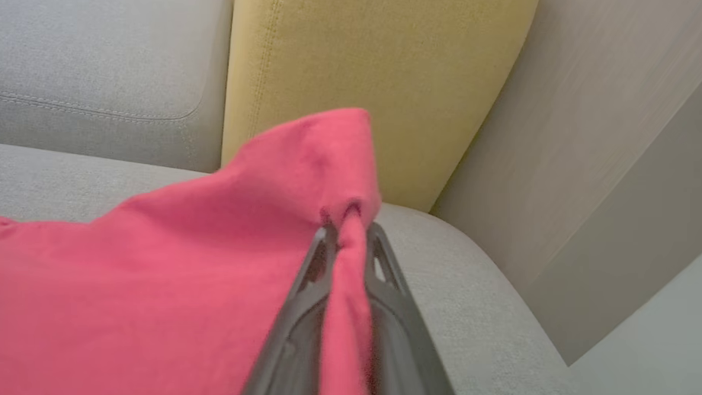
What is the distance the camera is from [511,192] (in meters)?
0.45

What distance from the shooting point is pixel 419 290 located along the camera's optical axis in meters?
0.30

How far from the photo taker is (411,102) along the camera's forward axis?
43.0cm

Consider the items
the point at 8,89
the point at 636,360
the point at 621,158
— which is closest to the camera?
the point at 621,158

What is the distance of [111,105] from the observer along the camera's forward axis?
433 mm

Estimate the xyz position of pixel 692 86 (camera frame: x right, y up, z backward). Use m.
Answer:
(0.275, 0.089, -0.297)

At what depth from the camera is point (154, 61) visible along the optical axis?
1.689 ft

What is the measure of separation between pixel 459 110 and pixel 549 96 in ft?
0.32

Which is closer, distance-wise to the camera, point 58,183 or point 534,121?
point 58,183

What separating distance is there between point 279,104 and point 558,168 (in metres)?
0.31

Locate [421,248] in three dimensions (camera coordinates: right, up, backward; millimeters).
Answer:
(68, -49, -359)

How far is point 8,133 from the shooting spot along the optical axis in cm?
38.9

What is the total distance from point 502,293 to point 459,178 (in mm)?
216

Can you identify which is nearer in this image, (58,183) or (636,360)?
(58,183)

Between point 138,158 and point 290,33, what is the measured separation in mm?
242

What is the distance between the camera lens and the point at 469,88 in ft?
1.43

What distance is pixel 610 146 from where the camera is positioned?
355 millimetres

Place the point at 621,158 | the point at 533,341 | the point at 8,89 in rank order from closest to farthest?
the point at 533,341 → the point at 621,158 → the point at 8,89

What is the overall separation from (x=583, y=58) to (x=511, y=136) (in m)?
0.11

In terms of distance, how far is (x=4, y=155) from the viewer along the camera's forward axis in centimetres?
27.4

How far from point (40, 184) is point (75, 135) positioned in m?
0.19

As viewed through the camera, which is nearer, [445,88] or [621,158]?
[621,158]

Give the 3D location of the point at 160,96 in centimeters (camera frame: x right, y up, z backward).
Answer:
(-24.2, 12.8, -47.3)
